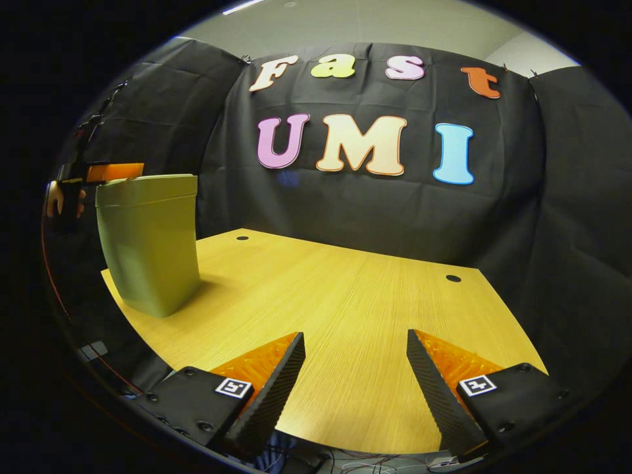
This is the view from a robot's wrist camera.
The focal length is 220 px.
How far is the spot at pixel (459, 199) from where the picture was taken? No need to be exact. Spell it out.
Sixty-nine centimetres
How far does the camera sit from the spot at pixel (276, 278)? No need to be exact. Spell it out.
Fifty-six centimetres
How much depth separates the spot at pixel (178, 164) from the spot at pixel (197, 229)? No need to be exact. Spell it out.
Twenty centimetres
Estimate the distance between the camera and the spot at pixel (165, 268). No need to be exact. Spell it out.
Thirty-three centimetres
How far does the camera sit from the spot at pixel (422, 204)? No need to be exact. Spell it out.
Seventy-six centimetres
